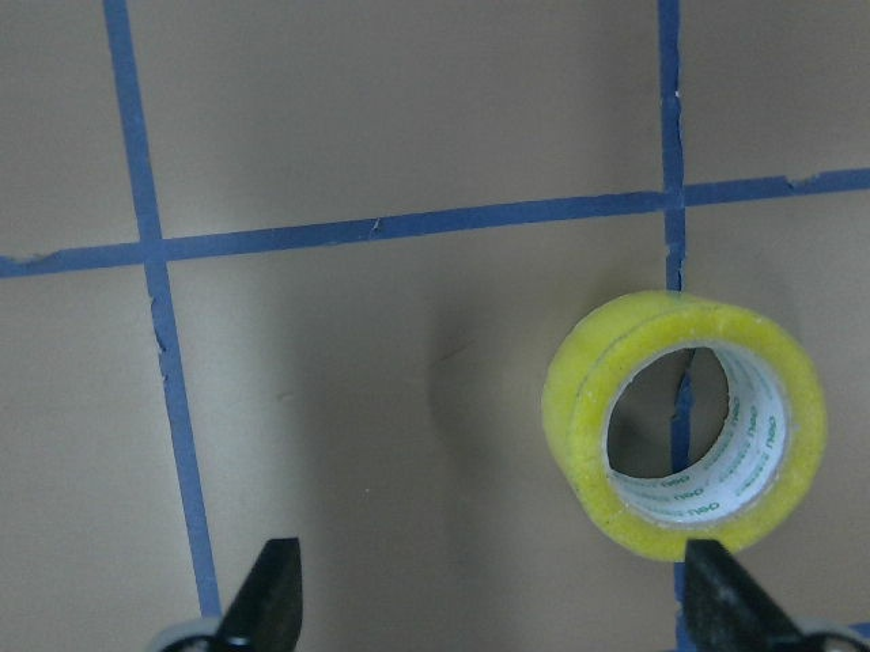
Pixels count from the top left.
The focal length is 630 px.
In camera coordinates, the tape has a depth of 0.281 metres.
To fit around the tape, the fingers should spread 0.120 metres.
